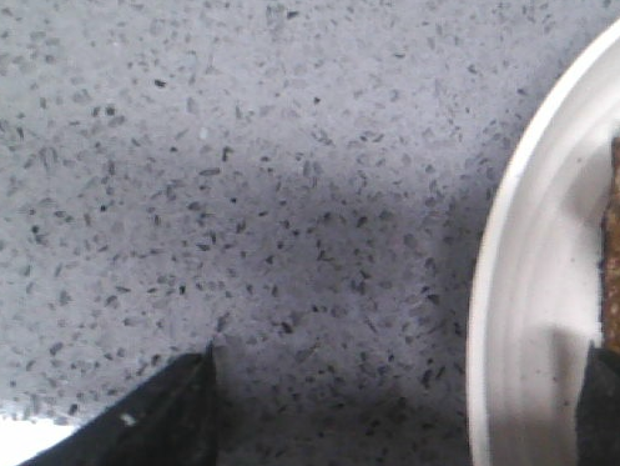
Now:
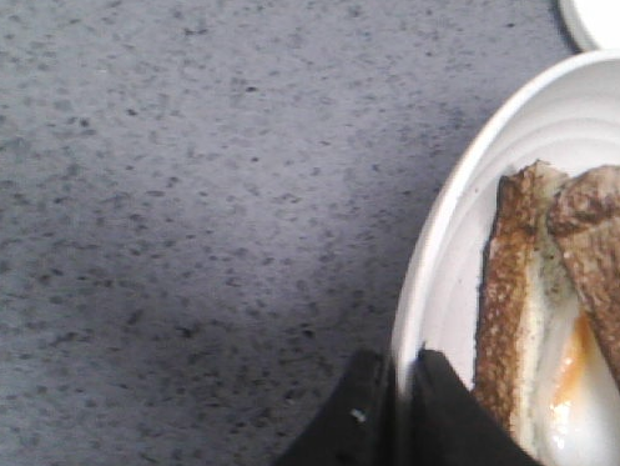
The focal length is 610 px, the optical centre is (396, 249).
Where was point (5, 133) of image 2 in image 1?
[28, 145]
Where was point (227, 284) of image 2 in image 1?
[319, 259]
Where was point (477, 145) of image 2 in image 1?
moved
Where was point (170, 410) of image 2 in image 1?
[287, 423]
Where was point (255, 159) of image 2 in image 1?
[316, 100]
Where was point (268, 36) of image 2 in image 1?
out of view
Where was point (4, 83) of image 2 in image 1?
[12, 89]
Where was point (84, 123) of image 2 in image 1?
[109, 110]
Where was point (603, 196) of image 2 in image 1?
moved
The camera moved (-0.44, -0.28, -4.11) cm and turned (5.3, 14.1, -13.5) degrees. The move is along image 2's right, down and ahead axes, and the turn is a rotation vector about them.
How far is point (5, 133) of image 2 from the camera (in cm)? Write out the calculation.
In image 1: (28, 145)
Lens distortion: small
Corrected for the turn = (28, 145) rotated by (-5.3, -14.1, 13.5) degrees = (-168, 70)
Parallax in x = -168 - 5 = -173 px
Pixels from centre = -168 - 396 = -564 px
Depth = (focal length × move right - pixels from centre × move ahead) / parallax = (610 × (-0.44) - (-564) × (-4.11)) / (-173) = (-268.4 - 2318.04) / (-173) = -2586.44 / (-173) = 15.0 cm
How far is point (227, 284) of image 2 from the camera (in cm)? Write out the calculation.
In image 1: (319, 259)
Lens distortion: small
Corrected for the turn = (319, 259) rotated by (-5.3, -14.1, 13.5) degrees = (152, 280)
Parallax in x = 152 - 227 = -75 px
Pixels from centre = 152 - 396 = -244 px
Depth = (focal length × move right - pixels from centre × move ahead) / parallax = (610 × (-0.44) - (-244) × (-4.11)) / (-75) = (-268.4 - 1002.84) / (-75) = -1271.24 / (-75) = 16.9 cm
